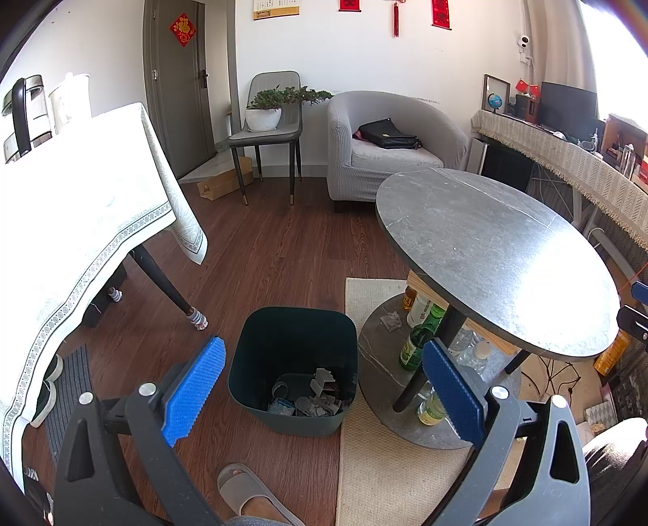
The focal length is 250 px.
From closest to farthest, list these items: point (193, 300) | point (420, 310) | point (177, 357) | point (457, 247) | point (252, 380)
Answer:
point (457, 247) → point (252, 380) → point (420, 310) → point (177, 357) → point (193, 300)

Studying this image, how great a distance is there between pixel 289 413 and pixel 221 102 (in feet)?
9.460

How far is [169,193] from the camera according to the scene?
46.3 cm

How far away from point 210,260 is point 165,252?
1.060 ft

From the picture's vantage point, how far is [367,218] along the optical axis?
1.316m

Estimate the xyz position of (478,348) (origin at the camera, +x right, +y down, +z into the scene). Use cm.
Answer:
(28.1, 14.5, 36.7)

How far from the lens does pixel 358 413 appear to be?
56.8 centimetres

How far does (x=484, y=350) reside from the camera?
36.0 centimetres

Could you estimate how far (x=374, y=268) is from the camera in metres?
1.008

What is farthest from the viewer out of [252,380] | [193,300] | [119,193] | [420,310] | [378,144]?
[378,144]

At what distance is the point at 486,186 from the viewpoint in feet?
1.394

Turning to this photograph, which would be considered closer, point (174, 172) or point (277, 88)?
point (277, 88)

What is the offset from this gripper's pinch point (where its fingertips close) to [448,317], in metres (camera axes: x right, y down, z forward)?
(0.153, 0.025, 0.138)

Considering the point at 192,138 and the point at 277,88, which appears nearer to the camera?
the point at 277,88

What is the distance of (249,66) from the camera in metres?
1.242

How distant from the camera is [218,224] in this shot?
4.264 ft

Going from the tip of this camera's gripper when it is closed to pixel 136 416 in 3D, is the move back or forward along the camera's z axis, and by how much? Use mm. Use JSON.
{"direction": "back", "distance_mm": 81}

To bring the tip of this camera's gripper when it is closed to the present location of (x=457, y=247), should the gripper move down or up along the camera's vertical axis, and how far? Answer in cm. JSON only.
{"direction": "up", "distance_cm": 5.9}

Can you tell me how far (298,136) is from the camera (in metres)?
1.223

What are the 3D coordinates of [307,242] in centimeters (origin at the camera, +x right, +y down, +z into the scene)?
(-6.5, -11.6, 114.3)

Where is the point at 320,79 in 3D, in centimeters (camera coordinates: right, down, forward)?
(-1.0, -125.5, 130.3)

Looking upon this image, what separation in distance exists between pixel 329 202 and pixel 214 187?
79.8cm

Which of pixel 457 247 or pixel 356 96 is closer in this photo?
pixel 457 247

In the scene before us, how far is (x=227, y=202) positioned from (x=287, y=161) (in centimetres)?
55.6

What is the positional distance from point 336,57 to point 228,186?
1174mm

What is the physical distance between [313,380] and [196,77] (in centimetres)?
283.6

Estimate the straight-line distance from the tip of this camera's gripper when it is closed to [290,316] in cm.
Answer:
38.9
